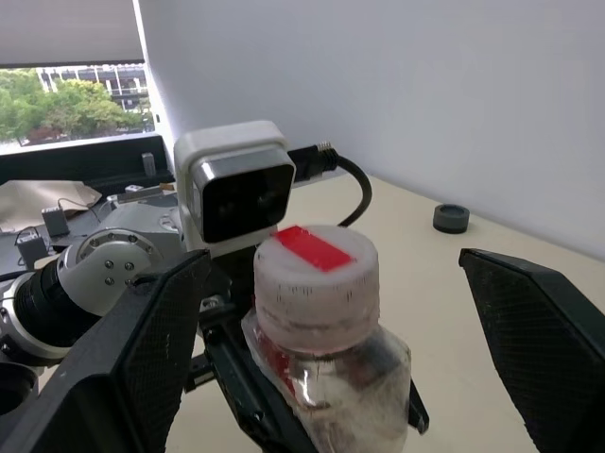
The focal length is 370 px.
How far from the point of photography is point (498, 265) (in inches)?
3.42

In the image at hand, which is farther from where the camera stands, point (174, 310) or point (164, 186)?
point (164, 186)

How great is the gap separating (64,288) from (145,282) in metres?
0.180

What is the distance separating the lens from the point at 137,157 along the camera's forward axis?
1.369 meters

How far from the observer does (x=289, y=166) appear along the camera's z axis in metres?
0.151

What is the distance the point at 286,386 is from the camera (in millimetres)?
113

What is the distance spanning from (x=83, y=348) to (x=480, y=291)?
8.8 cm

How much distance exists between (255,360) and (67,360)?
78 mm

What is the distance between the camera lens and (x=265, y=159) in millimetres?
146

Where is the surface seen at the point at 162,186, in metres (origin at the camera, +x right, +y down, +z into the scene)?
(-0.369, -0.106, 0.982)

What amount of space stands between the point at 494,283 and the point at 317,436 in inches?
2.66

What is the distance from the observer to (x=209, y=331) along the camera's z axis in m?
0.157

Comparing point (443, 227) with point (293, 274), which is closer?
point (293, 274)

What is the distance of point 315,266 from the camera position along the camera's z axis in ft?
0.337

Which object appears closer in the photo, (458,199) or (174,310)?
(174,310)

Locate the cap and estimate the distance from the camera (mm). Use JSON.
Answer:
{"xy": [315, 271], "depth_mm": 101}

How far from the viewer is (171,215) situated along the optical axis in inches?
9.28

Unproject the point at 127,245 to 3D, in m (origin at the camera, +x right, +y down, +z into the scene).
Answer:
(-0.101, 0.011, 0.215)
